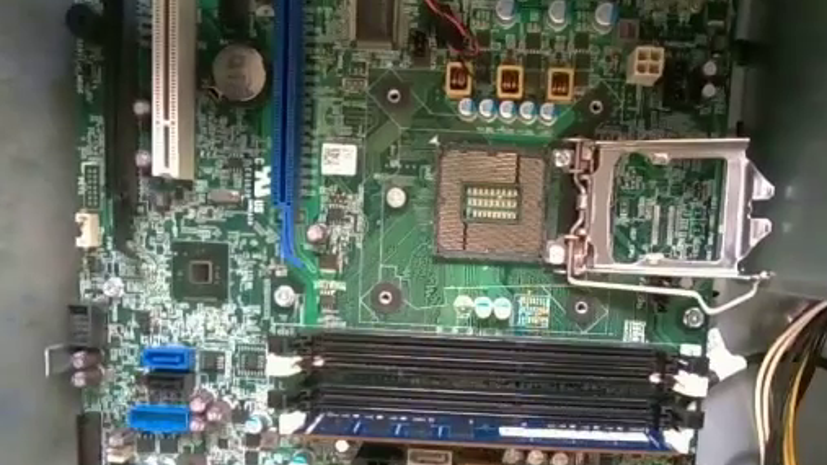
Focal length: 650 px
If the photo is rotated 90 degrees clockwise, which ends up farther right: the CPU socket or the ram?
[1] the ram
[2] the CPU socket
[2] the CPU socket
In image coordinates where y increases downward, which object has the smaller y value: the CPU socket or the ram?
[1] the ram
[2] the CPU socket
[2] the CPU socket
